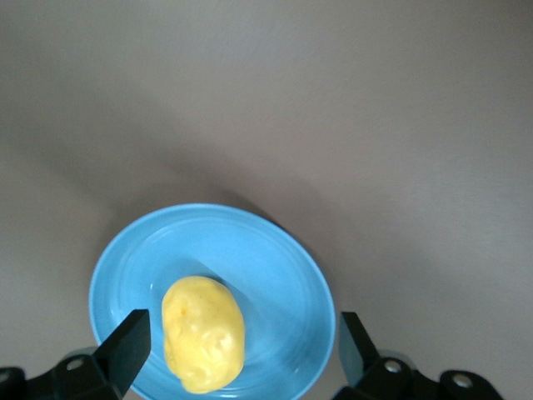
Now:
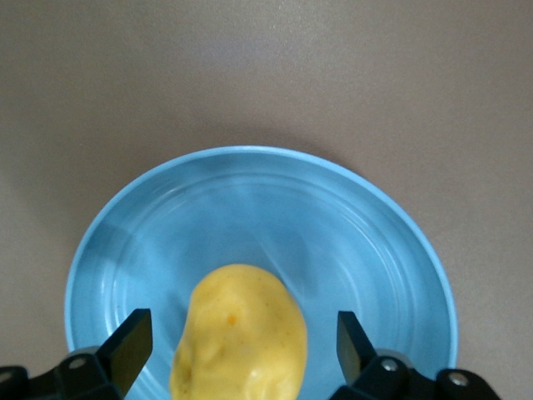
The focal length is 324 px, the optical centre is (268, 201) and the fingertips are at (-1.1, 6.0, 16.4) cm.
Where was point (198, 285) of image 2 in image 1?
[168, 291]
